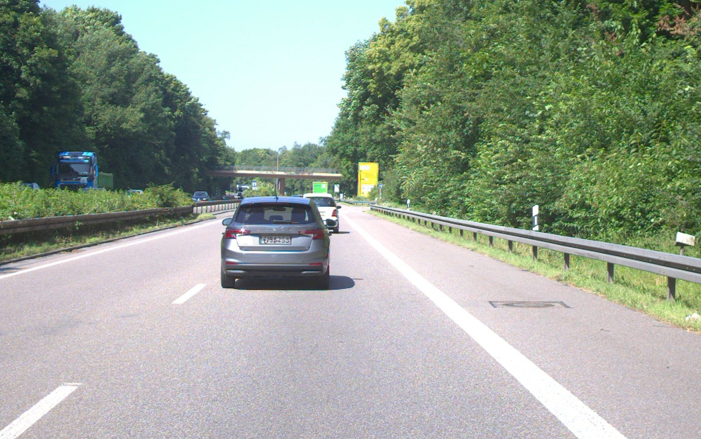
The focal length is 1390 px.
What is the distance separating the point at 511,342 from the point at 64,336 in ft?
15.2

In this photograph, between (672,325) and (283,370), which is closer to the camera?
(283,370)

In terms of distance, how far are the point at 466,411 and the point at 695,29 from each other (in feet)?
103

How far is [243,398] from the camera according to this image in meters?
10.3

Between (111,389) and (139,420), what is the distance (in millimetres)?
1543

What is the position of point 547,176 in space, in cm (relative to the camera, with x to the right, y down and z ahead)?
(496, -108, 3498)

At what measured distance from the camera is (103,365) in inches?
482

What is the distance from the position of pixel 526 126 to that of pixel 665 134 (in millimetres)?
5773

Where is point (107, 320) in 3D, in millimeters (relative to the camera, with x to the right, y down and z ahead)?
(-2863, 1176, 16376)

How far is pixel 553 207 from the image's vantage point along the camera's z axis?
34.7 metres

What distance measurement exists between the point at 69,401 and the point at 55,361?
2.37 meters

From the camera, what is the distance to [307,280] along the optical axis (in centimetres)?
2029

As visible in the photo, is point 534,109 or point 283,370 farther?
point 534,109

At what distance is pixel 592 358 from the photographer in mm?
13053

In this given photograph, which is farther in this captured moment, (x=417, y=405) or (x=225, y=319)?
(x=225, y=319)

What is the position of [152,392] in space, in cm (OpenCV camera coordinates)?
(-152, 132, 1065)

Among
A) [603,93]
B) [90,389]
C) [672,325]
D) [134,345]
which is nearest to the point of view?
[90,389]

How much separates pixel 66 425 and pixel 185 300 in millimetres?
10334

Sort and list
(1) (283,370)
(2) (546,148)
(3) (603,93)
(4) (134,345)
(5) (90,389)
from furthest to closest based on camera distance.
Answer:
1. (2) (546,148)
2. (3) (603,93)
3. (4) (134,345)
4. (1) (283,370)
5. (5) (90,389)

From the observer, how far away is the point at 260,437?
8714 millimetres

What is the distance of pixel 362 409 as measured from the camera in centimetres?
990

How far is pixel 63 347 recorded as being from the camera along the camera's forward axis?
44.1ft

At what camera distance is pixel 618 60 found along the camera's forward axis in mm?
34571
